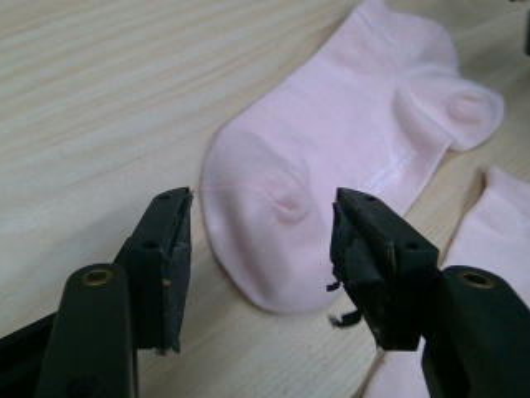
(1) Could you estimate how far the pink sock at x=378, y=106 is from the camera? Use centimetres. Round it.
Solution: 18
